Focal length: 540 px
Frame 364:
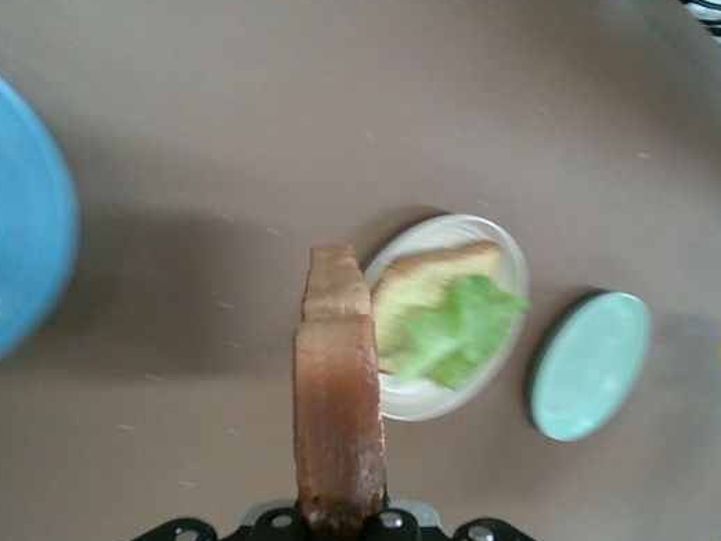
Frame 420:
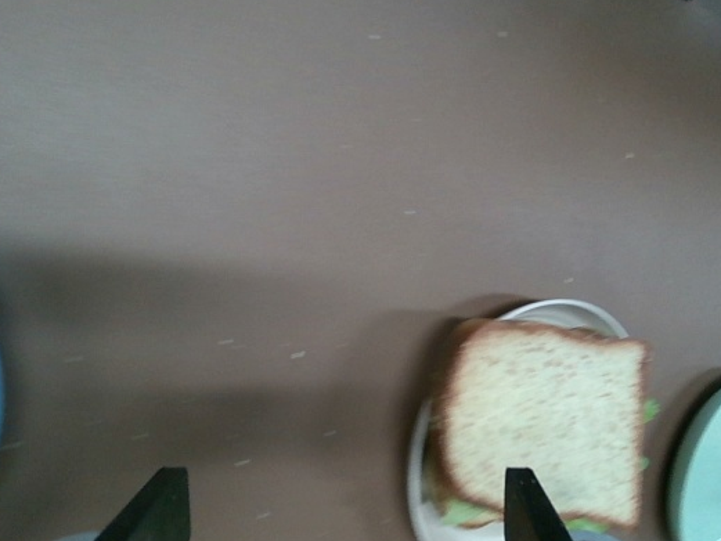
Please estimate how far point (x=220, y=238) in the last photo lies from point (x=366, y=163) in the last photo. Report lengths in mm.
88 mm
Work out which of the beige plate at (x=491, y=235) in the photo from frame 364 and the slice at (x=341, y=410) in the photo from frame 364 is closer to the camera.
The slice
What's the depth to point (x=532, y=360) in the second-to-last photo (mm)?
611 mm
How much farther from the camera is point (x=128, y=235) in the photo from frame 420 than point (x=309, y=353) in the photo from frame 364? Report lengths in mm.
133 mm
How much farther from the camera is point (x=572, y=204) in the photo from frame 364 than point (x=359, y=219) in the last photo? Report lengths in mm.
257 mm
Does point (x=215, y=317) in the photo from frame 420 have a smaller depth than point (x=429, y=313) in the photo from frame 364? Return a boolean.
True
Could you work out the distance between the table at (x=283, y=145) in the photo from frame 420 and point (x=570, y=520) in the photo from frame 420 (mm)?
283 mm
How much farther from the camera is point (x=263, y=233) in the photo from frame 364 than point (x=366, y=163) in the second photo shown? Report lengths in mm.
95 mm
